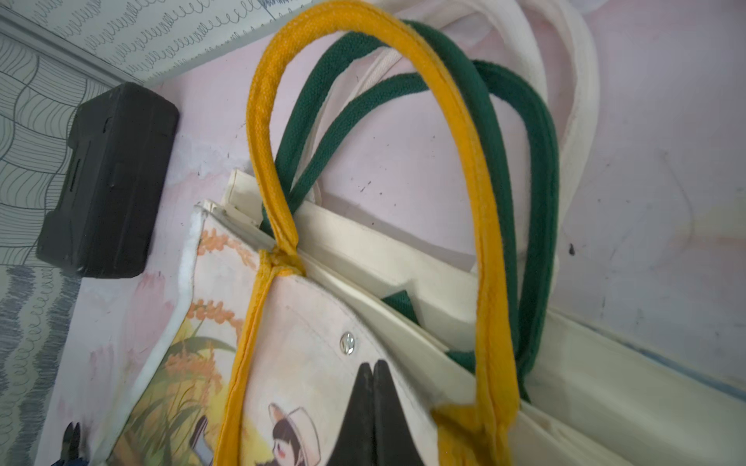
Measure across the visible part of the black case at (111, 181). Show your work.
Actual span ≈ 22.4 cm
Edge pixels: (84, 276), (140, 86)
Span in the image = √((140 − 84)² + (276 − 86)²) = 198 px
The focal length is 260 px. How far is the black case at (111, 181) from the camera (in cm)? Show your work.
Depth = focal length × actual span ÷ span in the image = 260 × 22.4 ÷ 198 = 29.4 cm
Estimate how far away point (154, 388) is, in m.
0.221
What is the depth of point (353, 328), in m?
0.150
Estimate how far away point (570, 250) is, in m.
0.134
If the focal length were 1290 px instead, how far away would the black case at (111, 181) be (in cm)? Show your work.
Depth = focal length × actual span ÷ span in the image = 1290 × 22.4 ÷ 198 = 145.9 cm
